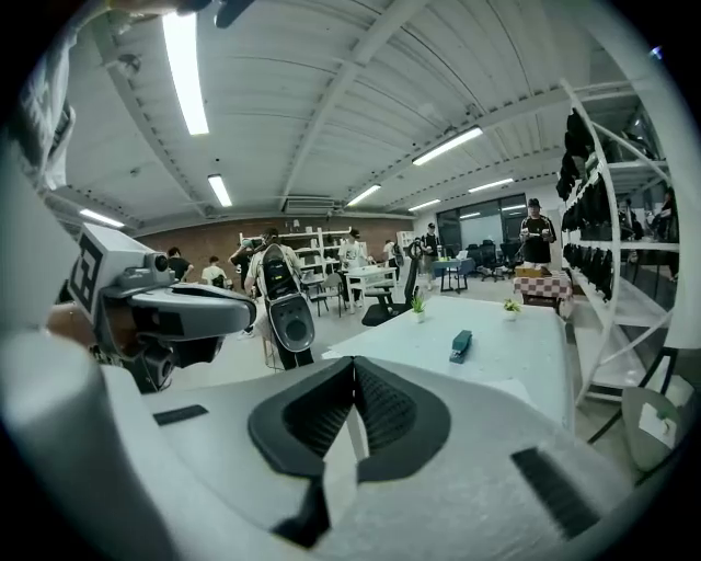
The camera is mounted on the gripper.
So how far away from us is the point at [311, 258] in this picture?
175.9 inches

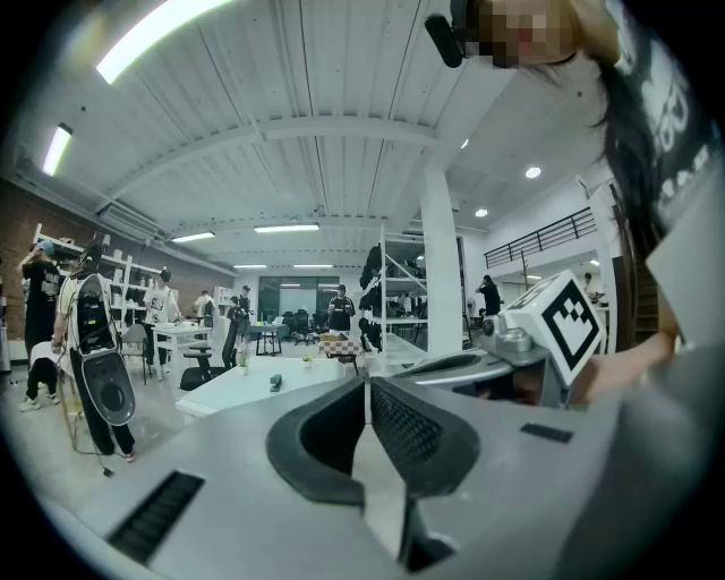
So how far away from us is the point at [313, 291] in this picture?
203.9 inches

